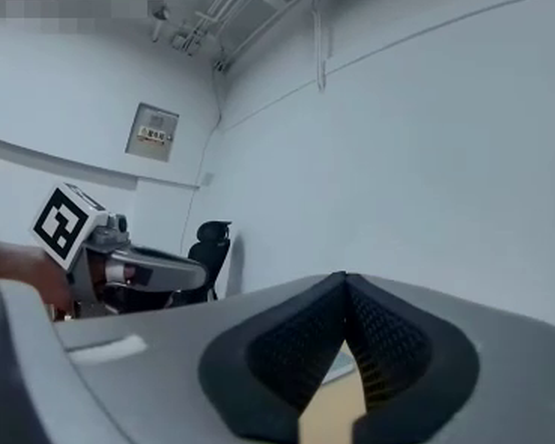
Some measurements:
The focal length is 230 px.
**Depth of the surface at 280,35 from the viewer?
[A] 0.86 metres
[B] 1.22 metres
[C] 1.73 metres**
C

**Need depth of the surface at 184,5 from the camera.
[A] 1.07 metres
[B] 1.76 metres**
B

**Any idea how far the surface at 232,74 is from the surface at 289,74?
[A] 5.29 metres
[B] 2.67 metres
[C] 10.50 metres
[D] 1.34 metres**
D

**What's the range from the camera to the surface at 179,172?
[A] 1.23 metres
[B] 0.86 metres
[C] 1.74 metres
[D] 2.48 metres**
D

